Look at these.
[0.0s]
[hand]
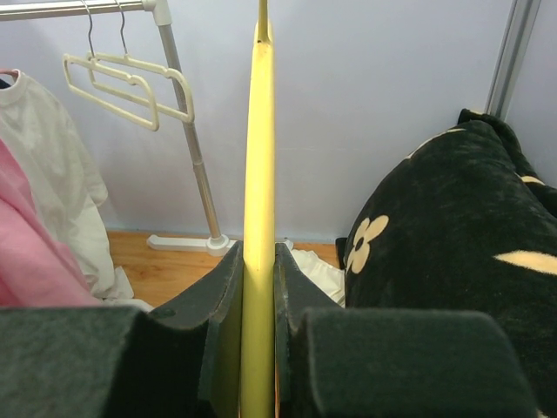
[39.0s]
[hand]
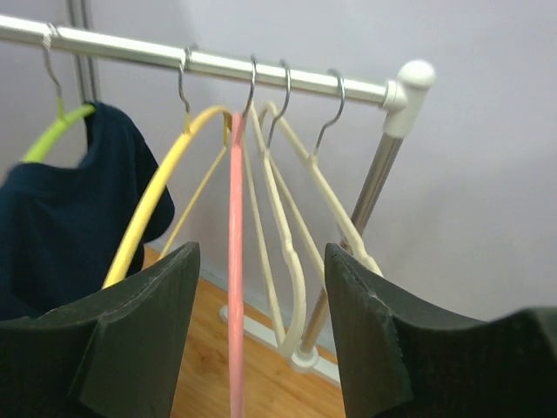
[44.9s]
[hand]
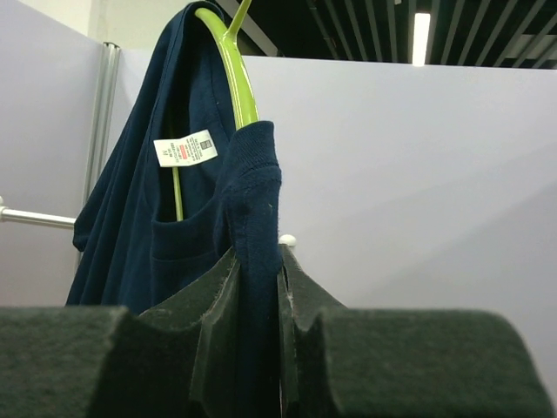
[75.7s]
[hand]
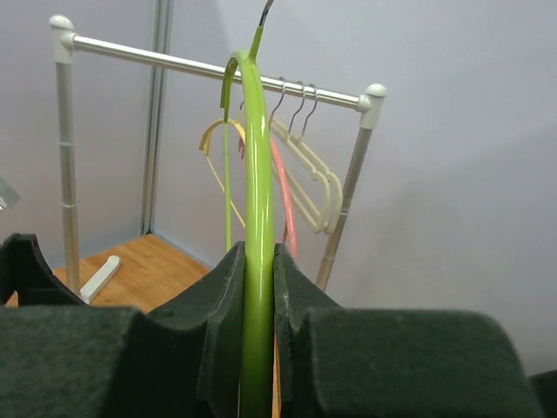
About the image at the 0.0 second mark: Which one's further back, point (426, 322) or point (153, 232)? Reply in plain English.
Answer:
When point (426, 322) and point (153, 232) are compared by camera distance, the farther is point (153, 232).
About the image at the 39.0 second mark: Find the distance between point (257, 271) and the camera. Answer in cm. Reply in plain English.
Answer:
The camera's distance to point (257, 271) comes out to 74.4 centimetres.
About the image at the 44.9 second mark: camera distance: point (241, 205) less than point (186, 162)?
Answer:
Yes
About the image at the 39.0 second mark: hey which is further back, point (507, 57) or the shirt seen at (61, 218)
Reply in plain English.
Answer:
Comparing how far point (507, 57) and the shirt seen at (61, 218) are from the camera, the farther is point (507, 57).
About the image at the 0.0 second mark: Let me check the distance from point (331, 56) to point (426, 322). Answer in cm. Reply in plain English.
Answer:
The actual distance between point (331, 56) and point (426, 322) is close to 70.7 centimetres.
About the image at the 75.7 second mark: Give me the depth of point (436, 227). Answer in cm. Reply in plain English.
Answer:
The camera sees point (436, 227) at a depth of 65.6 centimetres.
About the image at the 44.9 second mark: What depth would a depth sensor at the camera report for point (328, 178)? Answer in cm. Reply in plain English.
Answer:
The depth of point (328, 178) is 73.9 centimetres.
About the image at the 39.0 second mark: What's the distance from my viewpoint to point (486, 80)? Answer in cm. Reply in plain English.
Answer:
Along the camera's viewing axis, point (486, 80) is 40.6 centimetres out.
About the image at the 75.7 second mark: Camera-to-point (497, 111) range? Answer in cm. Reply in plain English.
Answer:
Judging by eye, point (497, 111) is 56.5 centimetres from the camera.
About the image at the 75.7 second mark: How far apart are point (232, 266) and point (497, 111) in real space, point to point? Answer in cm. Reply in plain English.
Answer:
The estimated distance from point (497, 111) to point (232, 266) is 62.4 centimetres.
